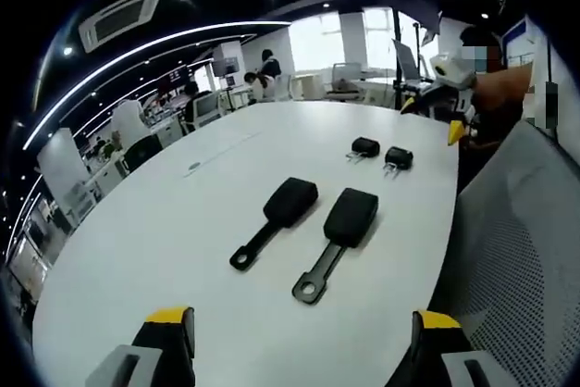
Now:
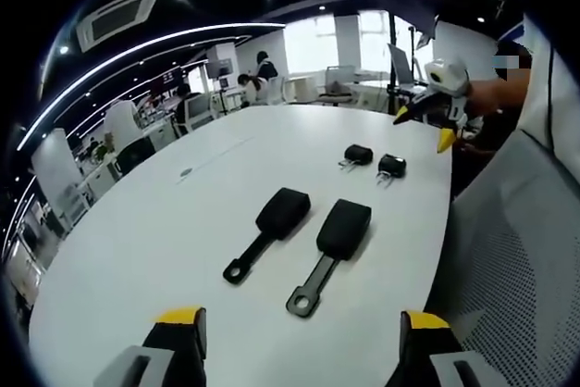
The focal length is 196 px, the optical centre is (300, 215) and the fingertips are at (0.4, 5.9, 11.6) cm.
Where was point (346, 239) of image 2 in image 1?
[353, 227]
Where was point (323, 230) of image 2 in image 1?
[330, 218]
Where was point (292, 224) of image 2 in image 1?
[300, 212]
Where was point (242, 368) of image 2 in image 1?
[246, 354]
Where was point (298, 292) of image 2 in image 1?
[304, 278]
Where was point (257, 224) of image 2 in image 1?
[264, 212]
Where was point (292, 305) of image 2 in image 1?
[298, 291]
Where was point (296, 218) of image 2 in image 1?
[303, 206]
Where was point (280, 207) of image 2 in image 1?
[288, 196]
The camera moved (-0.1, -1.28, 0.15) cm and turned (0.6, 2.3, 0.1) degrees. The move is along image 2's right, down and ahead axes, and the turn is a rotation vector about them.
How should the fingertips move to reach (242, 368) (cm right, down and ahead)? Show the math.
In image 1: (246, 354)
Lens distortion: too large to triangulate
Estimated depth ≈ 14.0 cm
Right of the camera ≈ -5.5 cm
Down from the camera ≈ 14.7 cm
Offset = (right, down, depth) - fingertips = (-5.5, 14.7, 14.0) - (0.4, 5.9, 11.6) = (-5.9, 8.8, 2.4) cm
Between the fingers? no
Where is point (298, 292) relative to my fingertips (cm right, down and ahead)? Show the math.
In image 1: (304, 278)
Lens distortion: too large to triangulate
Estimated depth ≈ 19.5 cm
Right of the camera ≈ -0.2 cm
Down from the camera ≈ 8.0 cm
Offset = (right, down, depth) - fingertips = (-0.2, 8.0, 19.5) - (0.4, 5.9, 11.6) = (-0.6, 2.1, 7.9) cm
Between the fingers? no
